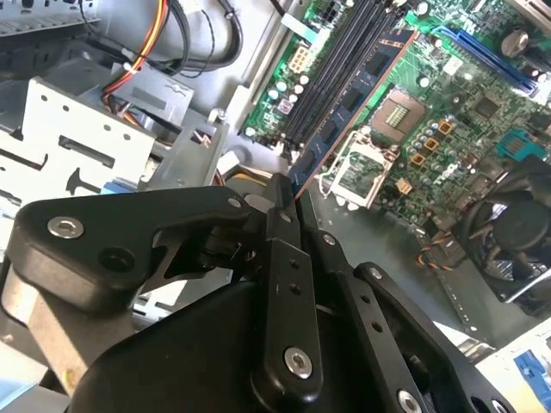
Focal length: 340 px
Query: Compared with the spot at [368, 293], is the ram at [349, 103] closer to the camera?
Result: No.
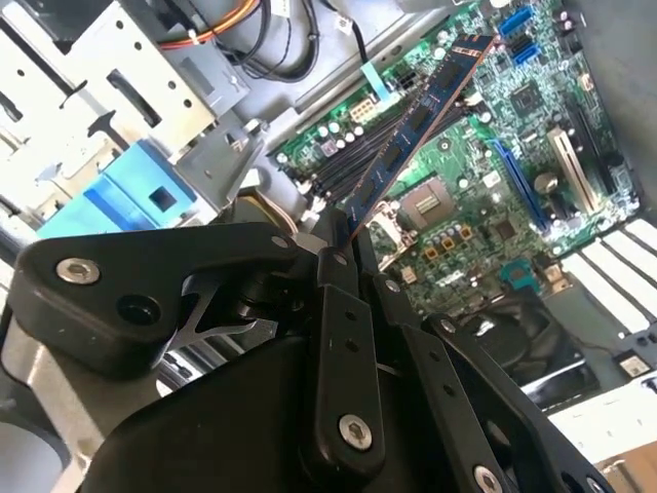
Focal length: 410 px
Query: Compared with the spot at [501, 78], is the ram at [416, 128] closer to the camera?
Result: Yes.
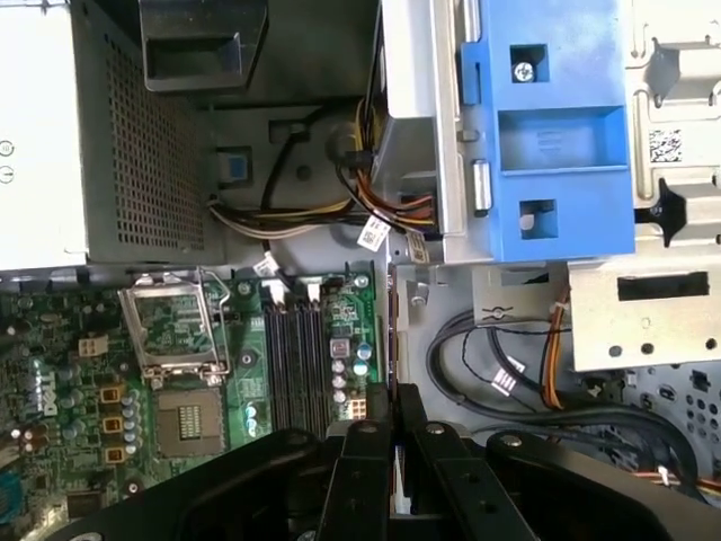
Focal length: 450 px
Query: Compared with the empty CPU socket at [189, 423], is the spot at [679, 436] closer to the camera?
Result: Yes.
